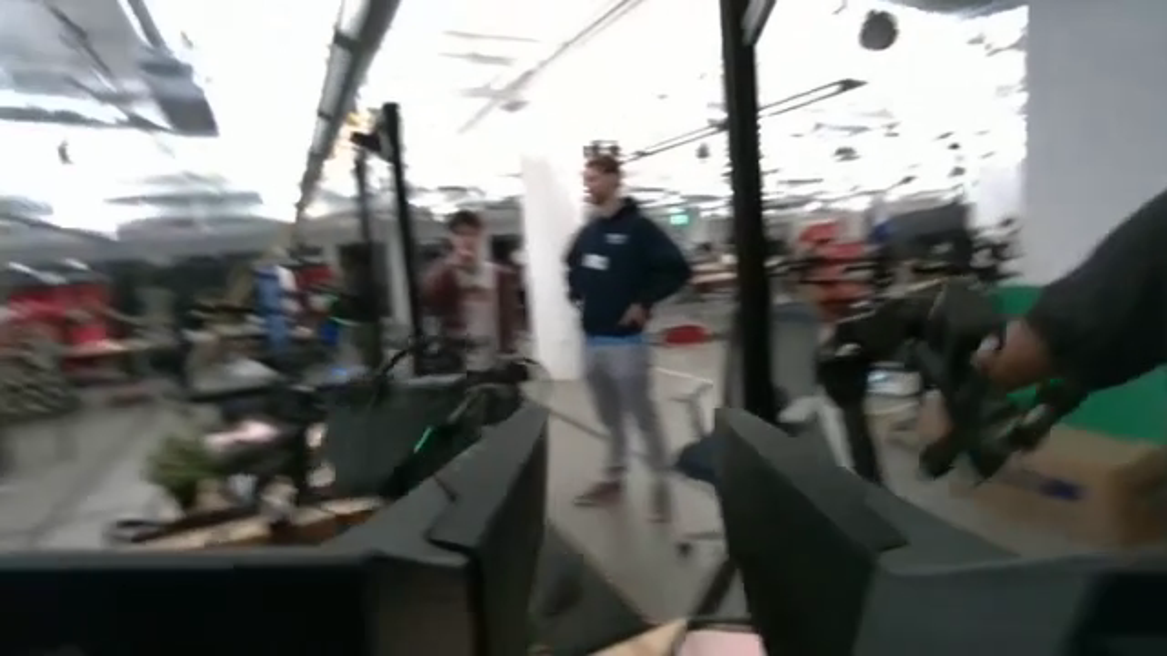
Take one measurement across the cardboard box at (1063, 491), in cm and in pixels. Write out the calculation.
True size ~ 40.3 cm
Edges: (1056, 529), (1075, 429)
Apparent size = sqrt((1075 - 1056)**2 + (529 - 429)**2) = 102 px
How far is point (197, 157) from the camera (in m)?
4.433
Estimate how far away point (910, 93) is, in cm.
397.0
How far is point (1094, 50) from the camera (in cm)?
234.1
